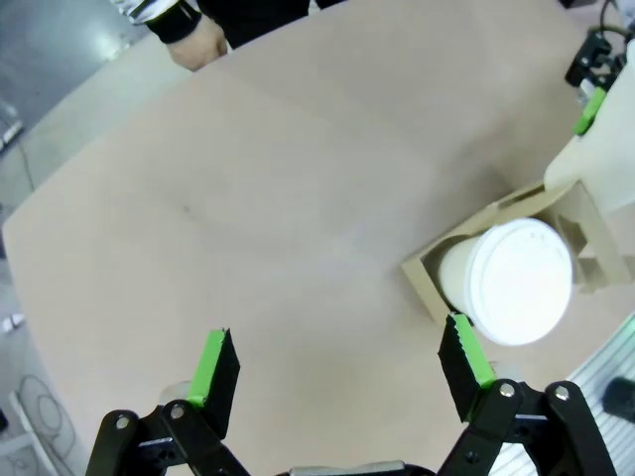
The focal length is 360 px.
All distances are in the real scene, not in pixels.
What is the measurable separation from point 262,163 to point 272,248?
103 millimetres

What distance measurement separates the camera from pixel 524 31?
426 mm

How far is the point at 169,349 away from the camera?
0.40 metres

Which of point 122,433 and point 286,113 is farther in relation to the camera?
point 286,113

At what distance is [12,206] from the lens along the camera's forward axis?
1391mm

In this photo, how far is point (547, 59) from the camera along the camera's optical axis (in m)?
0.42

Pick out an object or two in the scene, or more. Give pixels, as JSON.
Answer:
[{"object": "carrier", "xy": [422, 283]}]

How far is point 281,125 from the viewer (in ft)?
1.38

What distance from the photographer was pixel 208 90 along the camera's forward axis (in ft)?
1.42

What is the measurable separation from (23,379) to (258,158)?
6.172 feet

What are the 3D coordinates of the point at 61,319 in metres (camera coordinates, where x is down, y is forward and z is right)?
(0.107, 0.407, -0.359)

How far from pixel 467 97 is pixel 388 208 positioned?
7.49 inches

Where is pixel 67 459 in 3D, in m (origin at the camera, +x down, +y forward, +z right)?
(1.081, 1.244, -1.245)

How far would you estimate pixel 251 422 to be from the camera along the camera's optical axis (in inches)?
15.04

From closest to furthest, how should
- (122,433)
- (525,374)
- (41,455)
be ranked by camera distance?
(122,433), (525,374), (41,455)

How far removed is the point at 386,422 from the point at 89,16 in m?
2.34

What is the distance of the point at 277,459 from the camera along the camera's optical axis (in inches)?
14.76

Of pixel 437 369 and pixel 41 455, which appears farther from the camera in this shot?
pixel 41 455
